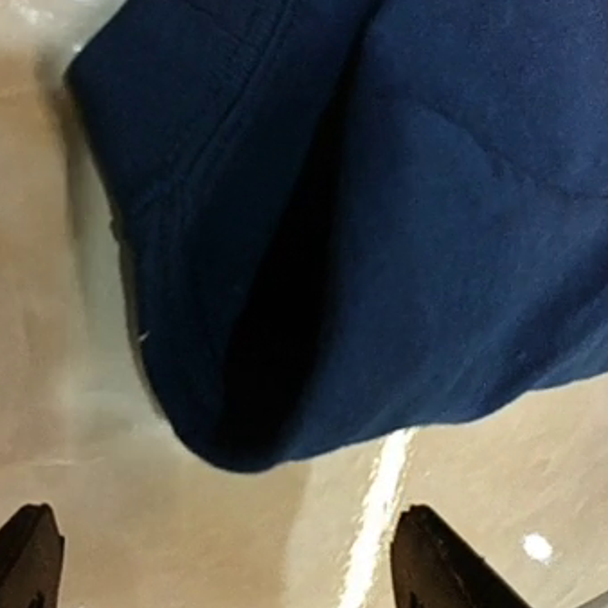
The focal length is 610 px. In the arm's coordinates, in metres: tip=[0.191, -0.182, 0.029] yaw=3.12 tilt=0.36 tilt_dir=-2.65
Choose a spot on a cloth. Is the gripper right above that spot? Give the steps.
Cloth: pixel (441, 98)
Where the gripper would land: (182, 447)
Offset right in the picture ≈ 0.048 m
Offset up in the picture ≈ 0.069 m
Picture right, in the arm's axes = (cos(yaw), sin(yaw)) = (cos(3.12), sin(3.12)) = (-1.000, 0.022)
Picture up, in the arm's axes = (-sin(yaw), cos(yaw)) = (-0.022, -1.000)
Move = offset right · picture right + offset up · picture up = 0.048 · (-1.000, 0.022) + 0.069 · (-0.022, -1.000) = (-0.050, -0.068) m
Goal = tip + move = (0.191, -0.182) + (-0.050, -0.068) = (0.141, -0.250) m
Distance to move = √((-0.050)² + (-0.068)²) = 0.084 m
Lined up (within 0.02 m)? 0.084 ≥ 0.02, so no
